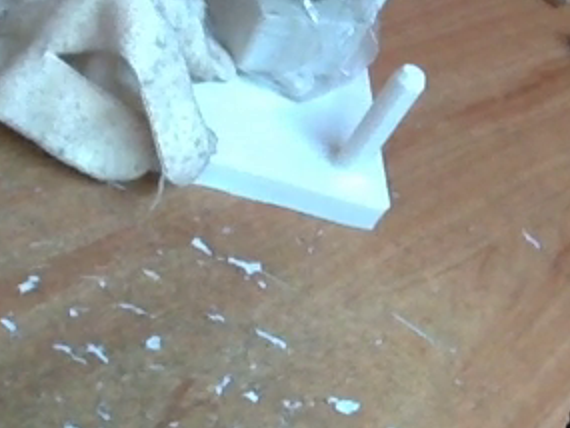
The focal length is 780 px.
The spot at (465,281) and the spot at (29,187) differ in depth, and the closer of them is the spot at (29,187).
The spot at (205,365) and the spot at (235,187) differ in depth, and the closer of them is the spot at (205,365).
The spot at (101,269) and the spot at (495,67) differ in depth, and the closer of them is the spot at (101,269).
